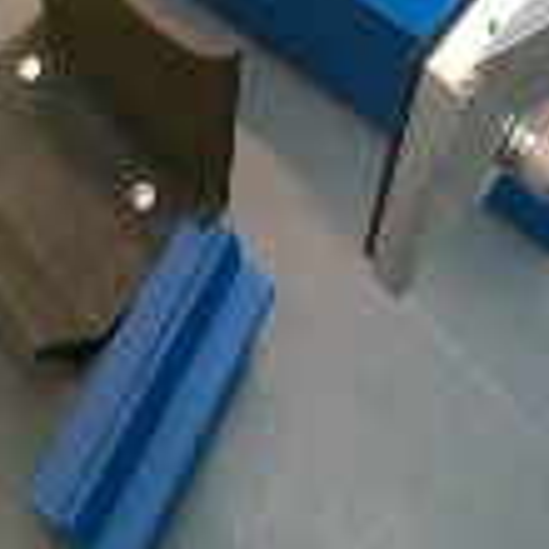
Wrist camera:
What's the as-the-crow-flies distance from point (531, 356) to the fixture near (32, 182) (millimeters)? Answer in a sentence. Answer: The actual distance between point (531, 356) and the fixture near (32, 182) is close to 215 mm.
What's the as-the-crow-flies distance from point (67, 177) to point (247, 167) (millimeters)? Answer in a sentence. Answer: The actual distance between point (67, 177) and point (247, 167) is close to 80 mm.
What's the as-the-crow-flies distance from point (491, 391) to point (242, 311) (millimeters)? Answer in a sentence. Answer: The actual distance between point (491, 391) and point (242, 311) is close to 105 mm.
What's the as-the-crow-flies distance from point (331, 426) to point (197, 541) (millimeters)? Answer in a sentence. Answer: The actual distance between point (331, 426) and point (197, 541) is close to 62 mm.
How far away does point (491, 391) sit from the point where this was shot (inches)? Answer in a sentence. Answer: In this image, the depth of point (491, 391) is roughly 12.7 in.
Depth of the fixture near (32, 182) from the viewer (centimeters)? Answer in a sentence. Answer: The fixture near (32, 182) has a depth from the camera of 32.7 cm.
